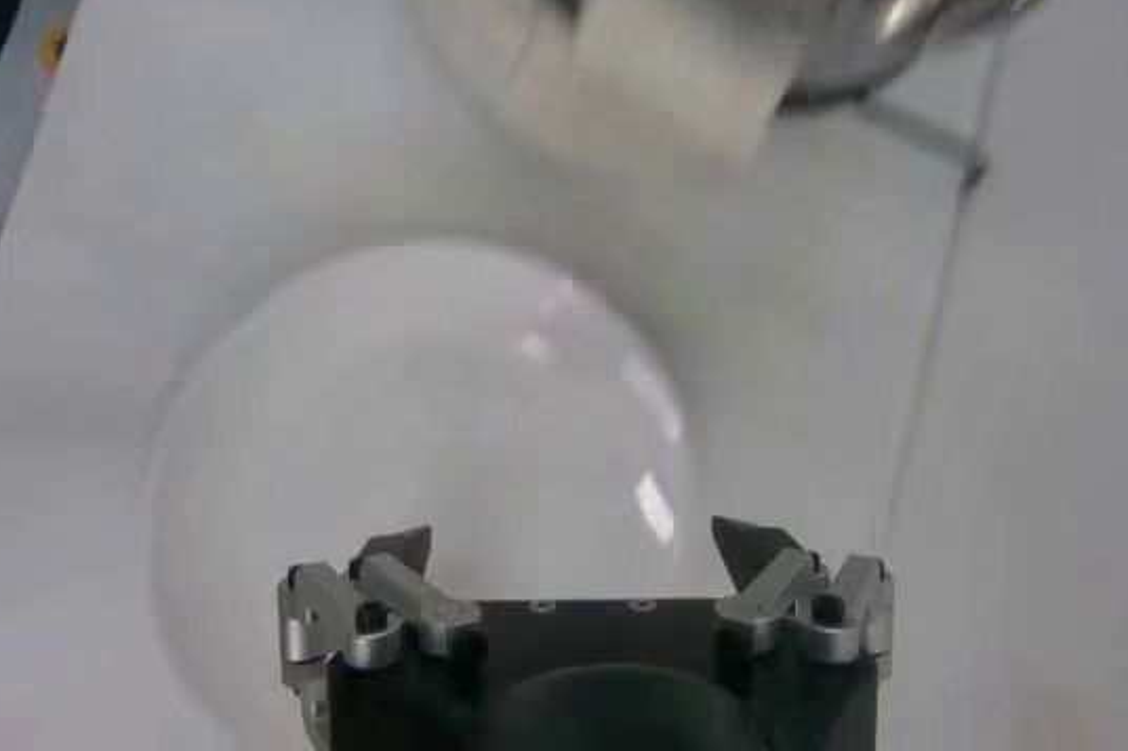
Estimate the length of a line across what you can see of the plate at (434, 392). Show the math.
Real span: about 29.8 cm
Opposite edges: (153, 575), (653, 357)
Span in pixels = sqrt((653 - 153)^2 + (575 - 357)^2) = 545 px
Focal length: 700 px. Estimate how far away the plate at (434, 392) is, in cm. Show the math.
Distance = focal length * real span / span in pixels = 700 * 29.8 / 545 = 38.3 cm
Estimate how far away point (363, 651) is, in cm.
14.4
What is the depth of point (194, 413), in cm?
35.4
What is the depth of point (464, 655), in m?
0.15
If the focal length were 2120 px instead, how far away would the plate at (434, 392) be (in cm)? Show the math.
Distance = focal length * real span / span in pixels = 2120 * 29.8 / 545 = 115.9 cm
